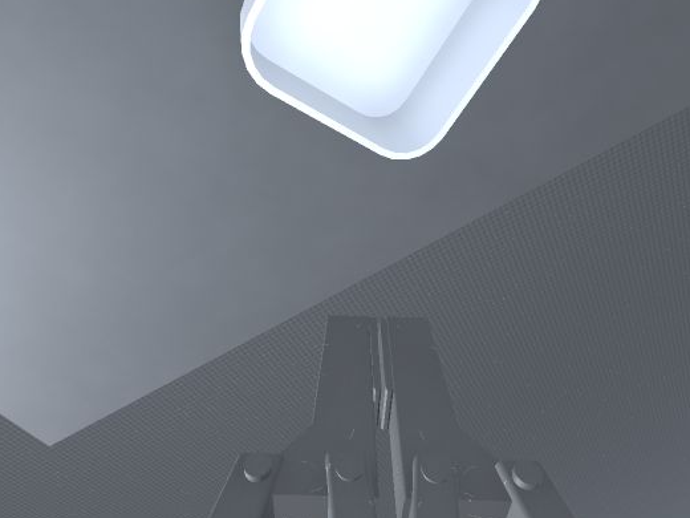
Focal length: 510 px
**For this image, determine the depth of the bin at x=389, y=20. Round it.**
0.37 meters.

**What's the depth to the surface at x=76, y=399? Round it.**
0.52 meters.

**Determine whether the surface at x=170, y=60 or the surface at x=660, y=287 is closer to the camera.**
The surface at x=170, y=60.

